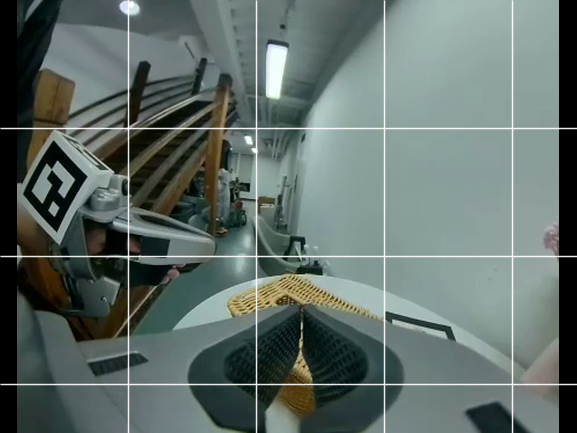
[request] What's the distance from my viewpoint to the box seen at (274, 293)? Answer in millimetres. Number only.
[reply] 242
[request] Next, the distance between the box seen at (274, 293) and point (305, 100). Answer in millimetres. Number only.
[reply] 3389
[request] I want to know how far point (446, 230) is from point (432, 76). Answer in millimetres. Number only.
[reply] 551
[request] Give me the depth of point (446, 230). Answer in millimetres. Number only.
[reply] 391
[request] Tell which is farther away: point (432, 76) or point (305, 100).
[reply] point (305, 100)
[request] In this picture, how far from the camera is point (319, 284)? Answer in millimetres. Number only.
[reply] 451
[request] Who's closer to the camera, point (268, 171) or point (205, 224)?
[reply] point (205, 224)
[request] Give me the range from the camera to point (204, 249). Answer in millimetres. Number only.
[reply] 173
